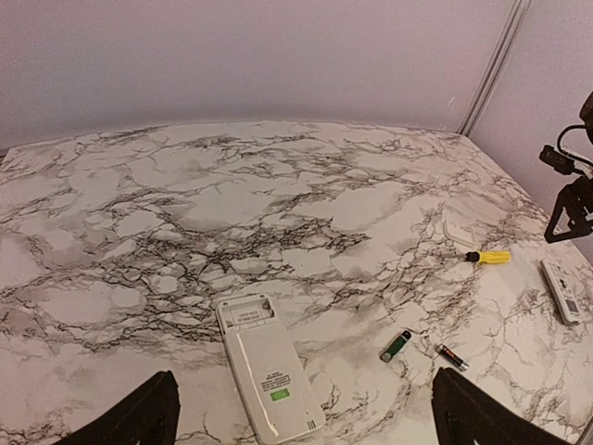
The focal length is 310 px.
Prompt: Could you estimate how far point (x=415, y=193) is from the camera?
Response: Point (x=415, y=193) sits about 0.511 m away.

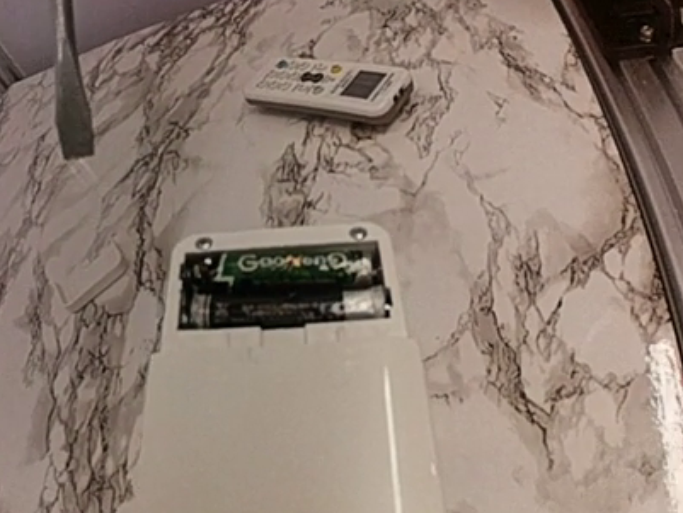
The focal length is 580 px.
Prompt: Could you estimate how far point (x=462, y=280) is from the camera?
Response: Point (x=462, y=280) sits about 0.293 m away.

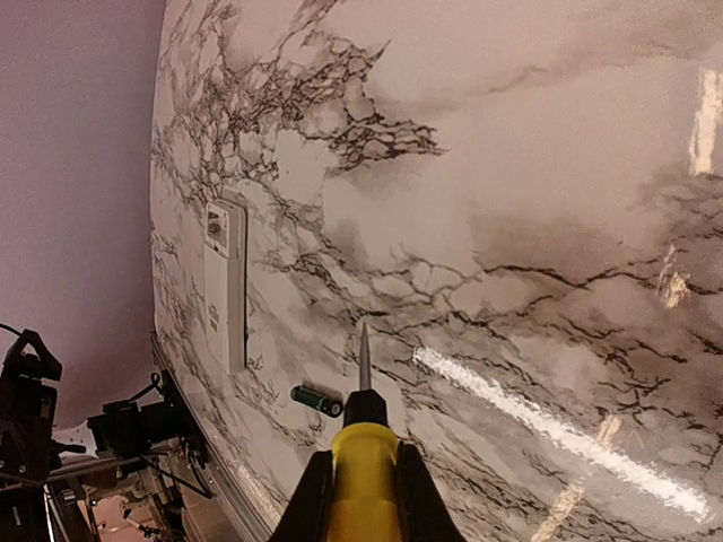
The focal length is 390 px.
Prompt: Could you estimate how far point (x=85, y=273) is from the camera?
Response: Point (x=85, y=273) sits about 0.575 m away.

